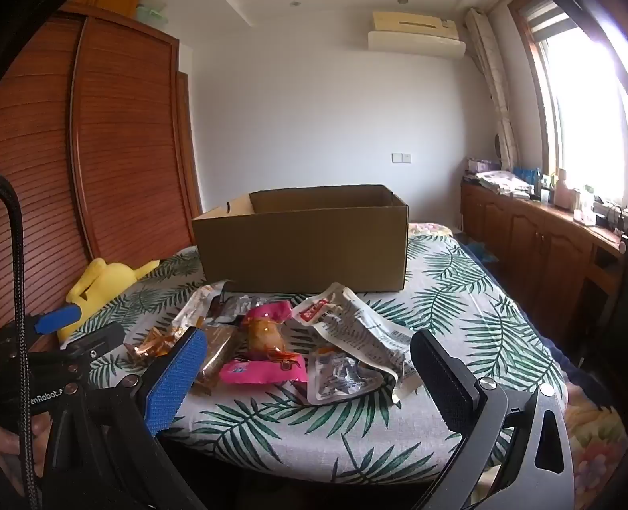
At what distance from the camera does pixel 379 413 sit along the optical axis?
0.539ft

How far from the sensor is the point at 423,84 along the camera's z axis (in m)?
1.649

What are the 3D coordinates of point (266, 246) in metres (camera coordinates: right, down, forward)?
(-0.065, -0.012, 0.330)

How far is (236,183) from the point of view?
7.307 ft

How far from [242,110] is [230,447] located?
2419 millimetres

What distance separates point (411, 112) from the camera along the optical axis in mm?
1776

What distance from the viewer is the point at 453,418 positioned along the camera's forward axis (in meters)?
0.059

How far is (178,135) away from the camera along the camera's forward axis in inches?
45.27

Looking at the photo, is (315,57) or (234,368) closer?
(234,368)

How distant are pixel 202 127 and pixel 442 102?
2298mm

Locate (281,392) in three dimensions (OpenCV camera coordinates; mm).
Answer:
(-29, 123, 195)

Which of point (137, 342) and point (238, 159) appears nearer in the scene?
point (137, 342)

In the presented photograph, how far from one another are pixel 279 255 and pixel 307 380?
0.182m

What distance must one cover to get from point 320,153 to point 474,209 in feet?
4.683

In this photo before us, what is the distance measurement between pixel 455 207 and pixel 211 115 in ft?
8.274

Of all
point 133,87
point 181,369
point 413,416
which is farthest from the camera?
point 133,87

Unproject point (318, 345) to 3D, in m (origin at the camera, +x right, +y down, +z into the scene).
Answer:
(0.005, 0.097, 0.251)

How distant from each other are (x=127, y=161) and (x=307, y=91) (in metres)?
1.629

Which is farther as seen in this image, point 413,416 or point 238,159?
point 238,159

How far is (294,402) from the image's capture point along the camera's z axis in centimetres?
18.4

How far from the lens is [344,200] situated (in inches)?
20.47

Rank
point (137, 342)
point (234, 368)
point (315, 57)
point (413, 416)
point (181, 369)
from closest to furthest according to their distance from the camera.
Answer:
point (181, 369)
point (413, 416)
point (234, 368)
point (137, 342)
point (315, 57)

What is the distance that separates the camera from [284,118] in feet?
6.369
